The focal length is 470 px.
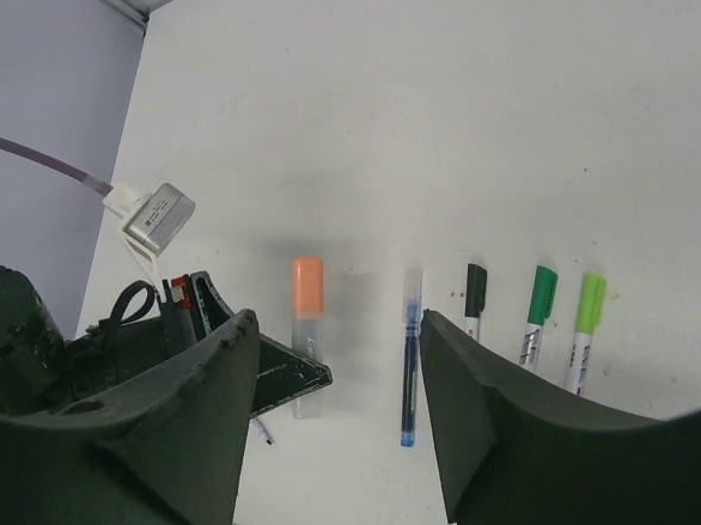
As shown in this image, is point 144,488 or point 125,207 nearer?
point 144,488

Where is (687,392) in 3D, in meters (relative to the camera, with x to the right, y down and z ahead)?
(0.201, 0.078, 0.276)

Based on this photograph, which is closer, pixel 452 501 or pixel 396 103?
pixel 452 501

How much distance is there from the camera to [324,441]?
40.7cm

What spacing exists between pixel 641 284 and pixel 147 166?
2.105ft

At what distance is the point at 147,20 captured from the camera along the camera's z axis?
84.8 centimetres

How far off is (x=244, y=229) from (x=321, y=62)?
0.207m

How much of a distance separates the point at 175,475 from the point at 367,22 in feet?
1.699

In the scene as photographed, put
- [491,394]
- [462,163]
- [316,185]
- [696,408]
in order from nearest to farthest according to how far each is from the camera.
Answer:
[491,394] < [696,408] < [462,163] < [316,185]

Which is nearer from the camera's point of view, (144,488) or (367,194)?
(144,488)

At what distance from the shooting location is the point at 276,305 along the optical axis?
47.6cm

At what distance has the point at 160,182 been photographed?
0.653 meters

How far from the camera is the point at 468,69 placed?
415mm

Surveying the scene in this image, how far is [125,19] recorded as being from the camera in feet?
2.758

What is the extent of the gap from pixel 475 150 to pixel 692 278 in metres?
0.182

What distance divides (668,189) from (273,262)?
1.143ft

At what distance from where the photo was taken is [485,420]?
3.30 inches

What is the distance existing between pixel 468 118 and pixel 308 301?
21.1 cm

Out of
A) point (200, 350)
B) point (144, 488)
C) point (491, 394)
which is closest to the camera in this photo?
point (144, 488)

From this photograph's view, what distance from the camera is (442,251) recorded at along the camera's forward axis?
387 millimetres

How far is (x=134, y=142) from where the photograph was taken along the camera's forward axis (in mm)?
723

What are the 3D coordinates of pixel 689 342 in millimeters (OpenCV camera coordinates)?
(206, 49, 281)

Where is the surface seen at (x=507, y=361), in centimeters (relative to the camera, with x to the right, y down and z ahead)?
(3.4, 2.2, 10.2)
